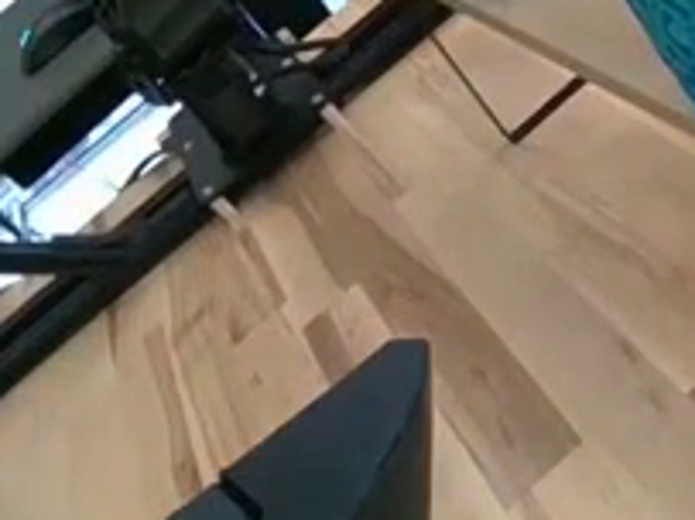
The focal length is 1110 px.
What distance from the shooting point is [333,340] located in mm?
640

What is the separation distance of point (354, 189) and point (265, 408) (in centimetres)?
17.9

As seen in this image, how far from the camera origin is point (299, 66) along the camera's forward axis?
2.938 ft

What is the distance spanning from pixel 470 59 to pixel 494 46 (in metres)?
0.020

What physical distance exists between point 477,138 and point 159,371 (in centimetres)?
25.8

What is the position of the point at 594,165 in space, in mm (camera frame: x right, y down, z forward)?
(136, -52, 597)

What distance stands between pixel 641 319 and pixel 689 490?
99 mm

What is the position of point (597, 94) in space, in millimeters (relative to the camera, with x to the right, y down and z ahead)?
(150, -99, 644)

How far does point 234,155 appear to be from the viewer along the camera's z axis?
2.835ft

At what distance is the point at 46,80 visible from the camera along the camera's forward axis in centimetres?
122.3

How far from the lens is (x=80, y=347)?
85.8 centimetres

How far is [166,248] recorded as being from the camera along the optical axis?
2.877 feet

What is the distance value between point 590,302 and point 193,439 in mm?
262

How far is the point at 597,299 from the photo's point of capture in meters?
0.520

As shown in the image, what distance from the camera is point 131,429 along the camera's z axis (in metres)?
0.720

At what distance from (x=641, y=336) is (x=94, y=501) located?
361mm

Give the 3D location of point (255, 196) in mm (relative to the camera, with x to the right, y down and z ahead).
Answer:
(-66, -49, 851)

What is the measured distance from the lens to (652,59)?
0.350m
